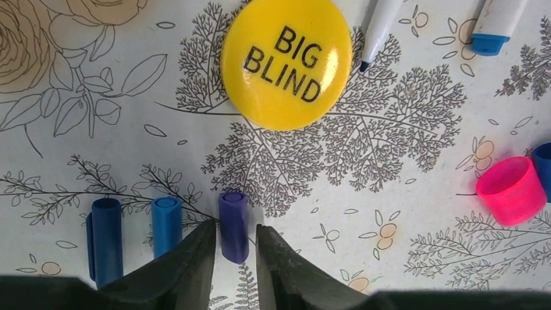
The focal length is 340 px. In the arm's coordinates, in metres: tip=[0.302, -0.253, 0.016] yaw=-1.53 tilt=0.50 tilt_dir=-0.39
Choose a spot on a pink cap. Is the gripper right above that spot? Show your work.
Pink cap: at (510, 190)
Going straight down, the gripper lands at: (232, 233)
Error right in the picture: about 0.135 m
Error up in the picture: about 0.014 m
Picture right, in the arm's axes = (cos(yaw), sin(yaw)) = (cos(-1.53), sin(-1.53)) = (0.041, -0.999)
Picture up, in the arm's axes = (-sin(yaw), cos(yaw)) = (0.999, 0.041)
Move = error right * picture right + error up * picture up = 0.135 * (0.041, -0.999) + 0.014 * (0.999, 0.041) = (0.020, -0.134) m
Goal = tip + move = (0.302, -0.253) + (0.020, -0.134) = (0.322, -0.387) m
Length of the move = sqrt(0.020^2 + (-0.134)^2) = 0.135 m
Lined up (within 0.02 m)? 0.135 >= 0.02, so no
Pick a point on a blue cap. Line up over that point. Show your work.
Blue cap: at (487, 43)
Going straight down, the gripper lands at: (232, 233)
Error right in the picture: about 0.102 m
Error up in the picture: about 0.079 m
Picture right, in the arm's axes = (cos(yaw), sin(yaw)) = (cos(-1.53), sin(-1.53)) = (0.041, -0.999)
Picture up, in the arm's axes = (-sin(yaw), cos(yaw)) = (0.999, 0.041)
Move = error right * picture right + error up * picture up = 0.102 * (0.041, -0.999) + 0.079 * (0.999, 0.041) = (0.083, -0.099) m
Goal = tip + move = (0.302, -0.253) + (0.083, -0.099) = (0.385, -0.352) m
Length of the move = sqrt(0.083^2 + (-0.099)^2) = 0.129 m
Already lined up (within 0.02 m)? 0.129 >= 0.02, so no
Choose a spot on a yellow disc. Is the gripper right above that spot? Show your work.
Yellow disc: at (287, 54)
Going straight down, the gripper lands at: (232, 233)
Error right in the picture: about 0.019 m
Error up in the picture: about 0.074 m
Picture right, in the arm's axes = (cos(yaw), sin(yaw)) = (cos(-1.53), sin(-1.53)) = (0.041, -0.999)
Picture up, in the arm's axes = (-sin(yaw), cos(yaw)) = (0.999, 0.041)
Move = error right * picture right + error up * picture up = 0.019 * (0.041, -0.999) + 0.074 * (0.999, 0.041) = (0.075, -0.016) m
Goal = tip + move = (0.302, -0.253) + (0.075, -0.016) = (0.377, -0.269) m
Length of the move = sqrt(0.075^2 + (-0.016)^2) = 0.077 m
Lined up (within 0.02 m)? 0.077 >= 0.02, so no
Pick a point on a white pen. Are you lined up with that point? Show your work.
White pen: at (372, 40)
Going straight down, the gripper lands at: (232, 233)
Error right in the picture: about 0.052 m
Error up in the picture: about 0.079 m
Picture right, in the arm's axes = (cos(yaw), sin(yaw)) = (cos(-1.53), sin(-1.53)) = (0.041, -0.999)
Picture up, in the arm's axes = (-sin(yaw), cos(yaw)) = (0.999, 0.041)
Move = error right * picture right + error up * picture up = 0.052 * (0.041, -0.999) + 0.079 * (0.999, 0.041) = (0.081, -0.049) m
Goal = tip + move = (0.302, -0.253) + (0.081, -0.049) = (0.383, -0.302) m
Length of the move = sqrt(0.081^2 + (-0.049)^2) = 0.095 m
Lined up (within 0.02 m)? 0.095 >= 0.02, so no
